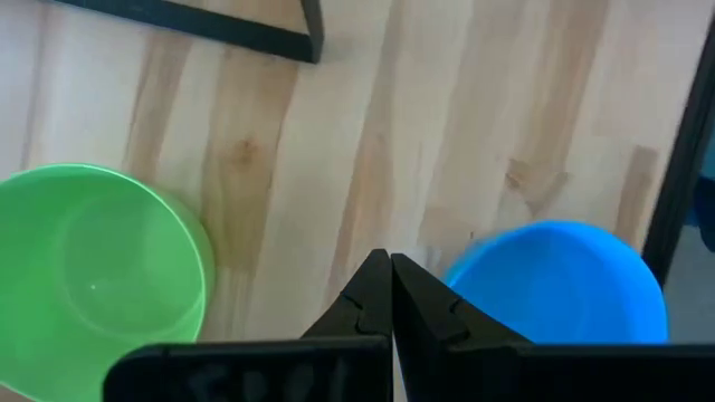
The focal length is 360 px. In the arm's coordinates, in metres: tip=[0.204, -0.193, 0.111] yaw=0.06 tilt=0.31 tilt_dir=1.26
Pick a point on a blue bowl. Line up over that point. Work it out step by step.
Blue bowl: pixel (552, 277)
Where the gripper would land: (358, 225)
Gap right in the image ≈ 0.115 m
Gap up in the image ≈ -0.032 m
Image right, in the arm's axes = (cos(yaw), sin(yaw)) = (cos(0.06), sin(0.06)) = (0.998, 0.060)
Image up, in the arm's axes = (-sin(yaw), cos(yaw)) = (-0.060, 0.998)
Move = gap right · image right + gap up · image up = 0.115 · (0.998, 0.060) + (-0.032) · (-0.060, 0.998) = (0.117, -0.025) m
Target = tip + move = (0.204, -0.193) + (0.117, -0.025) = (0.321, -0.218) m
Distance to move = √(0.117² + (-0.025)²) = 0.120 m
Lined up to begin with (within 0.02 m)? 0.120 ≥ 0.02, so no
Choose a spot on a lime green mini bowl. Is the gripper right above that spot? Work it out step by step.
Lime green mini bowl: pixel (107, 261)
Where the gripper would land: (358, 225)
Gap right in the image ≈ -0.146 m
Gap up in the image ≈ -0.020 m
Image right, in the arm's axes = (cos(yaw), sin(yaw)) = (cos(0.06), sin(0.06)) = (0.998, 0.060)
Image up, in the arm's axes = (-sin(yaw), cos(yaw)) = (-0.060, 0.998)
Move = gap right · image right + gap up · image up = -0.146 · (0.998, 0.060) + (-0.020) · (-0.060, 0.998) = (-0.145, -0.029) m
Target = tip + move = (0.204, -0.193) + (-0.145, -0.029) = (0.059, -0.222) m
Distance to move = √((-0.145)² + (-0.029)²) = 0.148 m
Lined up (within 0.02 m)? 0.148 ≥ 0.02, so no
